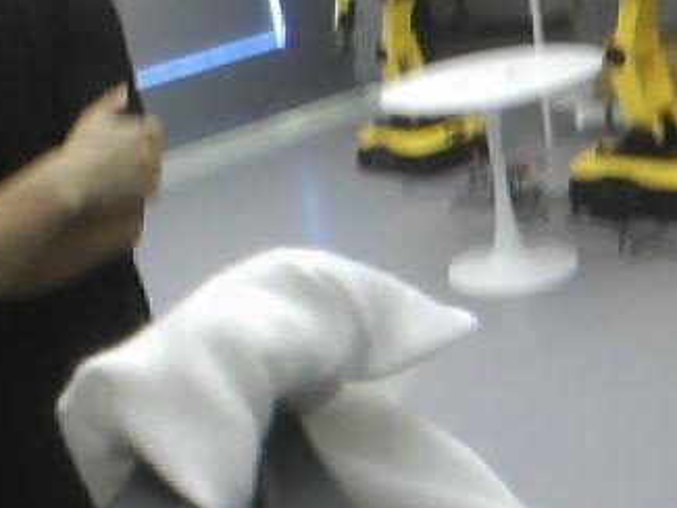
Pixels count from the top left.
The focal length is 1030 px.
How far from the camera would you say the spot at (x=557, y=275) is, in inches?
158.9
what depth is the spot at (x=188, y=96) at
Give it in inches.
215.8
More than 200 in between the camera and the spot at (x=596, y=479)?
no
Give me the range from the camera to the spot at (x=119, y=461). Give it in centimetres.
10.9
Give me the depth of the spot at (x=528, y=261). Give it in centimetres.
421.6
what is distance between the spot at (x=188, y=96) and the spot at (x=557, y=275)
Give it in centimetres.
236.7
